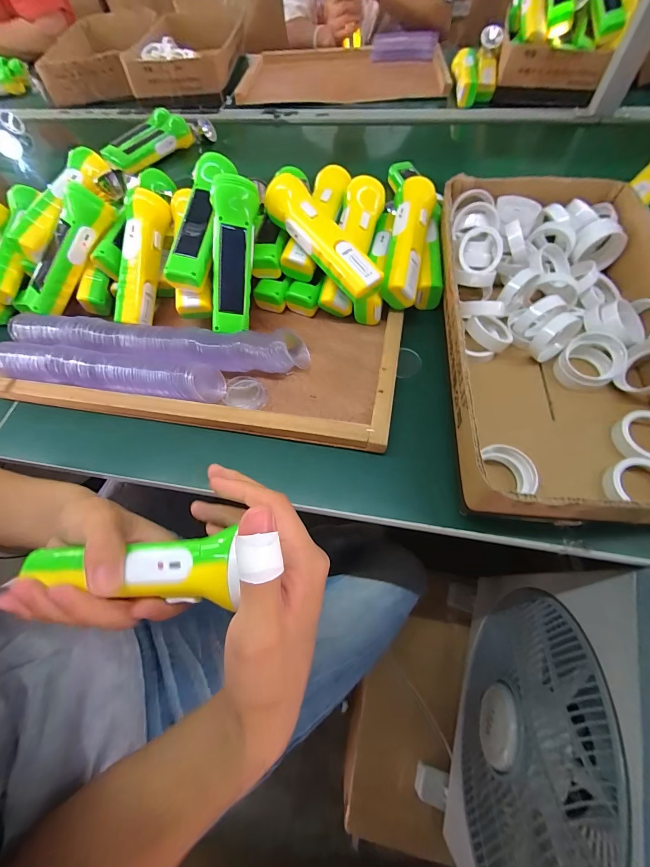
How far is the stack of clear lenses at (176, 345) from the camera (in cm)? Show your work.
Edges: (9, 333), (310, 356)
True span ≈ 36.8 cm
Apparent span = sqrt((310 - 9)^2 + (356 - 333)^2) = 302 px
Focal length ≈ 330 px
Distance from the camera = focal length * true span / apparent span = 330 * 36.8 / 302 = 40.2 cm
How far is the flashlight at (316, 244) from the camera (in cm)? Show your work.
Edges: (270, 181), (374, 291)
True span ≈ 17.4 cm
Apparent span = sqrt((374 - 270)^2 + (291 - 181)^2) = 151 px
Distance from the camera = focal length * true span / apparent span = 330 * 17.4 / 151 = 38.0 cm
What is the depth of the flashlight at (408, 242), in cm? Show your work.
Edges: (423, 175), (394, 309)
True span ≈ 16.7 cm
Apparent span = sqrt((423 - 394)^2 + (309 - 175)^2) = 137 px
Distance from the camera = focal length * true span / apparent span = 330 * 16.7 / 137 = 40.2 cm
